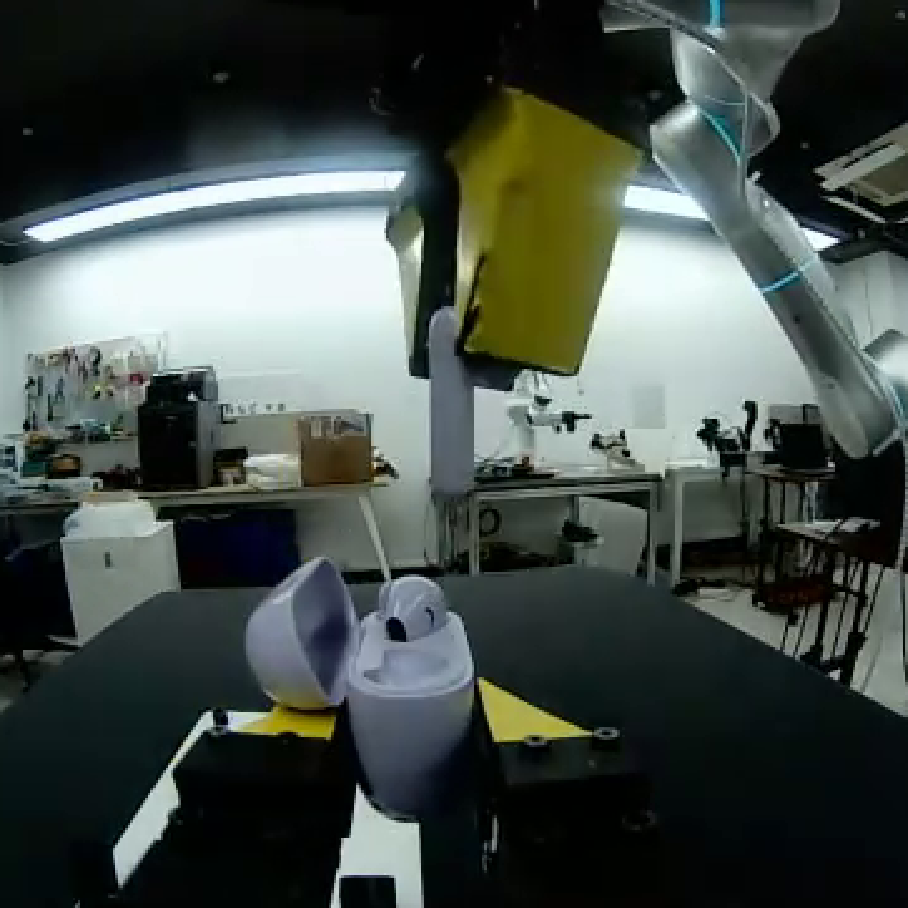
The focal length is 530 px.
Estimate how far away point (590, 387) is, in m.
3.164
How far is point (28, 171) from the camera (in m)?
2.315
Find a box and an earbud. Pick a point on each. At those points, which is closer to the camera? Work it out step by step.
Box: pixel (337, 437), depth ≈ 251.2 cm
Earbud: pixel (415, 608), depth ≈ 11.1 cm
Depths: 11.1 < 251.2
Closer to the camera: earbud
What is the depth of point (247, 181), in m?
2.505
